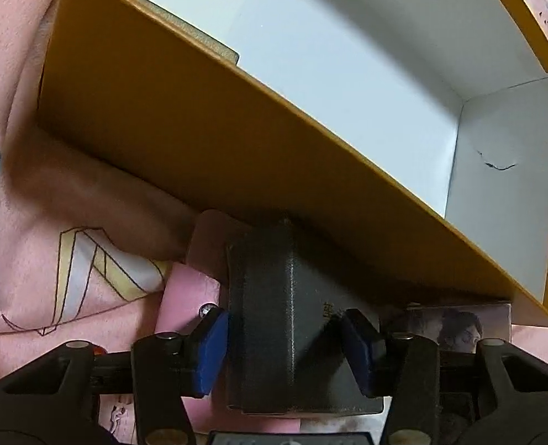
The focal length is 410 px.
(1) What is the Euclidean distance between the dark grey box near (282, 311) and the open orange box near (232, 140), in inches? Number only.
Solution: 2.3
(2) how much farther is the photo card near (453, 322) compared to the open orange box near (232, 140)
Measure in inches. Number only.
Solution: 2.7
(3) I'm trying to figure out if pixel (118, 281) or the dark grey box near (282, 311) is closer to the camera. Which?
Solution: dark grey box near (282, 311)
(4) How far is pixel (280, 162) to the photo card near (453, 322), in inches? Number only.
Solution: 5.1
(5) Say which is nearer to the lens: pixel (280, 162) or pixel (518, 209).
Solution: pixel (280, 162)
(6) quick q: pixel (400, 263) under 5 inches from the cam? Reply YES or NO.
Solution: NO
(7) Which is closer: pixel (21, 379), pixel (170, 126)?
Solution: pixel (21, 379)
(8) 2.8 inches — is pixel (411, 245) closer than that to the camera? Reply YES or NO.
Solution: NO
